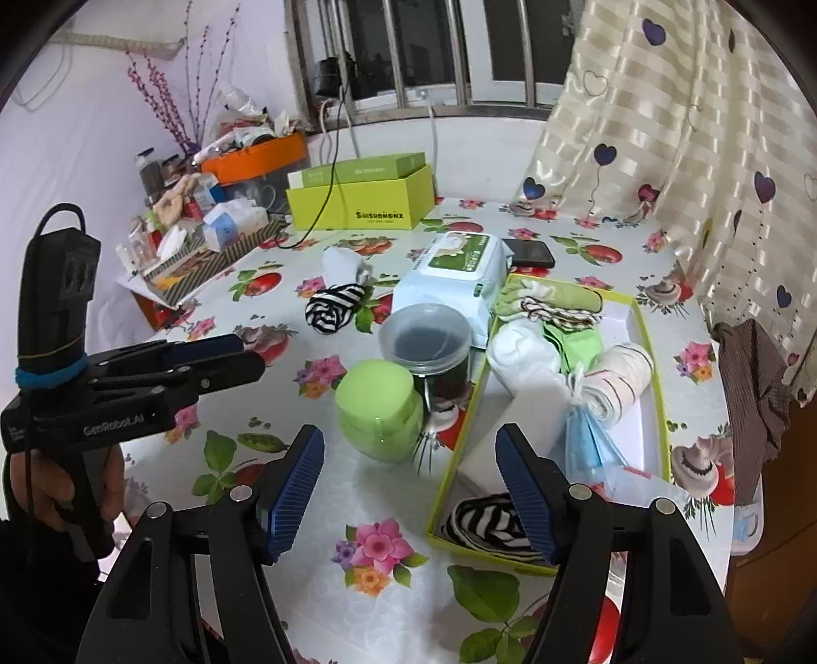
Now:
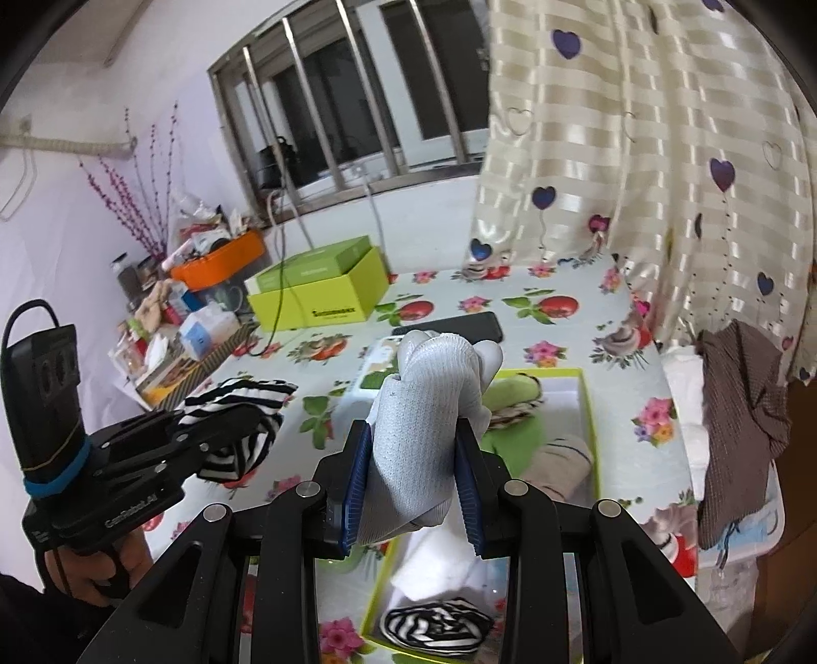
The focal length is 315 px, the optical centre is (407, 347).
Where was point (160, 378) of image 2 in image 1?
[171, 269]
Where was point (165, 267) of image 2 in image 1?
[196, 160]
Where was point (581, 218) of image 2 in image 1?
[633, 183]
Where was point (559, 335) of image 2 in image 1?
[605, 275]
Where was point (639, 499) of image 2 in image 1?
[683, 425]
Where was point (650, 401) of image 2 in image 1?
[690, 344]
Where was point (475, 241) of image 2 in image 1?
[529, 180]
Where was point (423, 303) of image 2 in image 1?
[471, 224]
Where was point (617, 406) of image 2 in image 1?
[660, 342]
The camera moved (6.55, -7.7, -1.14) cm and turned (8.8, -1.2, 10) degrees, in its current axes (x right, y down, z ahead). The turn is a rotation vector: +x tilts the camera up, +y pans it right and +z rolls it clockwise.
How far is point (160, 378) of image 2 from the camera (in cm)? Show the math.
Match in image 1: (171, 269)
Lens distortion: too large to triangulate
Depth ≈ 64.0 cm
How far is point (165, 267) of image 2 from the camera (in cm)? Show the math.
Match in image 1: (196, 160)
Lens distortion: too large to triangulate
Depth ≈ 68.4 cm
